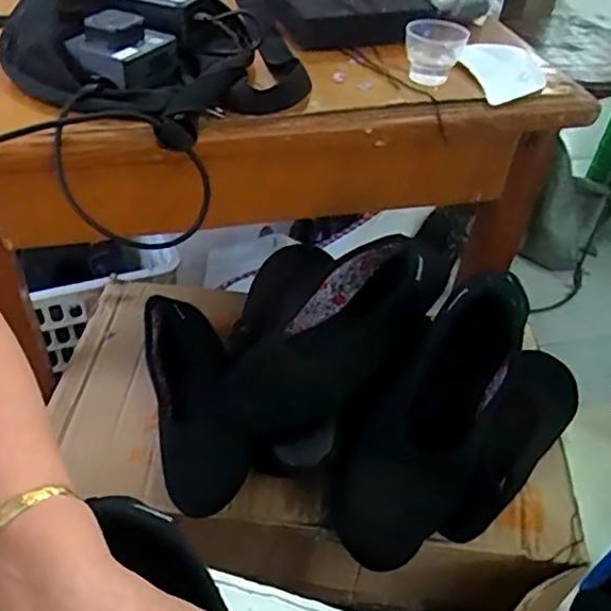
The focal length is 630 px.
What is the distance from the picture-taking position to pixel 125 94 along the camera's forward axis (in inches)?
20.61

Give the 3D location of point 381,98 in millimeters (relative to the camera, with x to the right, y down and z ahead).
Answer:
(67, -183, 571)

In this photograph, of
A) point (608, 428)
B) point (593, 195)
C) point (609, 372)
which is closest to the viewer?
point (608, 428)

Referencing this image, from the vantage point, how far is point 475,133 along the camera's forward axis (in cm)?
59.6

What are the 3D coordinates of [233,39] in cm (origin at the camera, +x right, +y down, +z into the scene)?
(-6.9, -25.1, 60.4)

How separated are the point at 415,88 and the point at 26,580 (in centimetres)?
49.4

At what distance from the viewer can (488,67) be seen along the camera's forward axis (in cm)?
61.9

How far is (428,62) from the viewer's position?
58.0 centimetres

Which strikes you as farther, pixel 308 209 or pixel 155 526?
pixel 308 209

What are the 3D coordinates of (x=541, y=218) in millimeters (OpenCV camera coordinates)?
(474, -173, 1302)

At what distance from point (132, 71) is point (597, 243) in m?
1.178

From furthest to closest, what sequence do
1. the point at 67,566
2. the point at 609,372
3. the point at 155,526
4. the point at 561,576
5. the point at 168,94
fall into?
1. the point at 609,372
2. the point at 561,576
3. the point at 168,94
4. the point at 155,526
5. the point at 67,566

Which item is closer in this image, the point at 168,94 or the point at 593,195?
the point at 168,94

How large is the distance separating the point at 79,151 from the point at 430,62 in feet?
1.043

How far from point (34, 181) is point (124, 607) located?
1.272 ft

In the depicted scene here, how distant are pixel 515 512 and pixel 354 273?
0.275 meters

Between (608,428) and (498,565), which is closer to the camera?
(498,565)

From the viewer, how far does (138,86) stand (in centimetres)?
52.4

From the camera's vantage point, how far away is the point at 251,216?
1.991 feet

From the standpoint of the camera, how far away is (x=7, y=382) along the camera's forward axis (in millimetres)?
338

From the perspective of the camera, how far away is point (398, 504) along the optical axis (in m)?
0.554

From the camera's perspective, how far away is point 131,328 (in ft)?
2.536

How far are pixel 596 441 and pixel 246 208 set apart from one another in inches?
28.21
